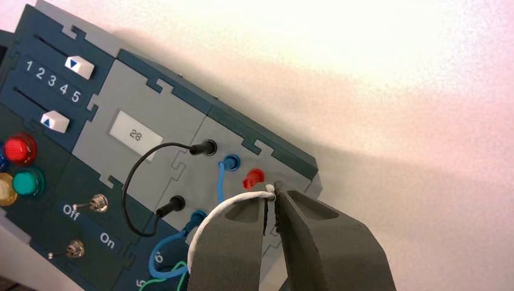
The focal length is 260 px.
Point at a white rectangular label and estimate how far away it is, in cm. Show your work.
Location: (131, 133)
Edge pixels: (127, 145), (142, 124)
Size in the image = √((142 − 127)² + (145 − 124)²) = 26 px
True size ≈ 2.3 cm
Depth = focal length × true size / size in the image = 260 × 2.3 / 26 = 23.0 cm
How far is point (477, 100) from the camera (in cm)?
25.7
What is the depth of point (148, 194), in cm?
22.7
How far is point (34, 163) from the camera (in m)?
0.249
